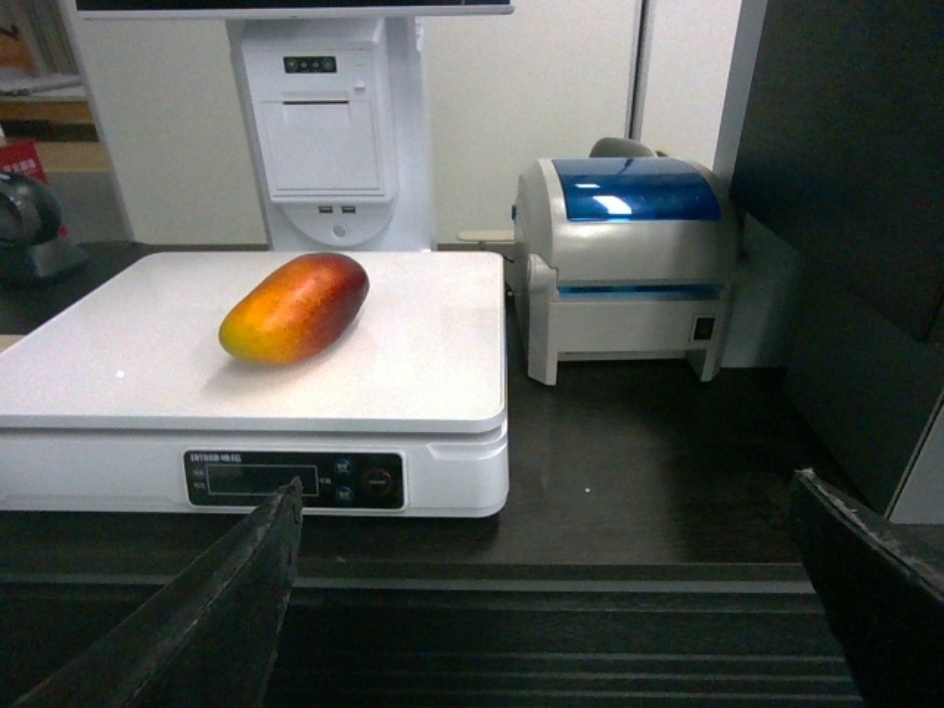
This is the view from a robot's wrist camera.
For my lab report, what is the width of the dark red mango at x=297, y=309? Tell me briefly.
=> The dark red mango at x=297, y=309 is approximately 5.9 cm in width.
